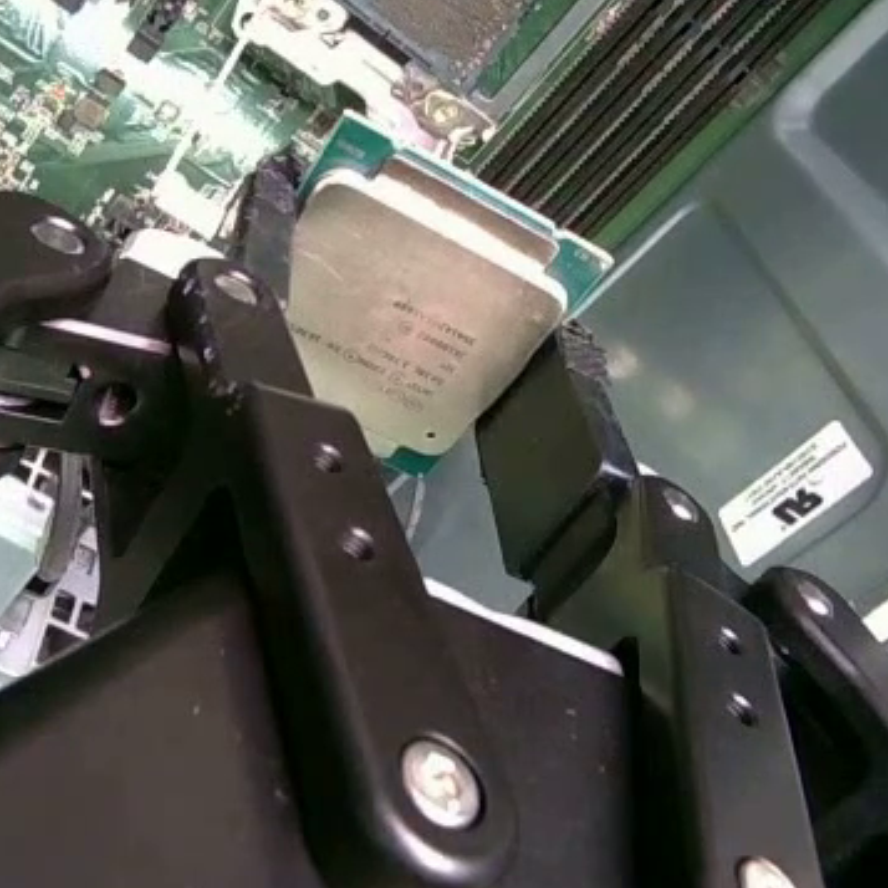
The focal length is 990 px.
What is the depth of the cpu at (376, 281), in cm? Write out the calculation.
Physical size ≈ 4.2 cm
Edges: (294, 229), (519, 372)
Size in pixels = √((519 − 294)² + (372 − 229)²) = 267 px
Distance from the camera = focal length × physical size / size in pixels = 990 × 4.2 / 267 = 15.6 cm
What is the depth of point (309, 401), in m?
0.096
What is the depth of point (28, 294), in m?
0.096
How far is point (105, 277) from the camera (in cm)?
10.8
